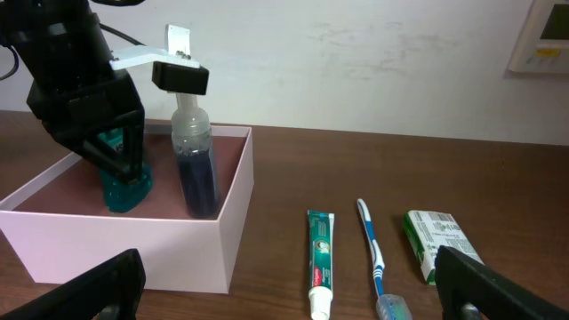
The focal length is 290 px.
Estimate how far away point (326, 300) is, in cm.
25.2
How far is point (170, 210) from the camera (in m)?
0.38
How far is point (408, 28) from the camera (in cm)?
51.4
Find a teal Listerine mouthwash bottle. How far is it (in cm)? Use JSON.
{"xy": [125, 195], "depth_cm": 36.4}
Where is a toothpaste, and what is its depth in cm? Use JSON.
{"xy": [321, 219], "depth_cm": 35.5}
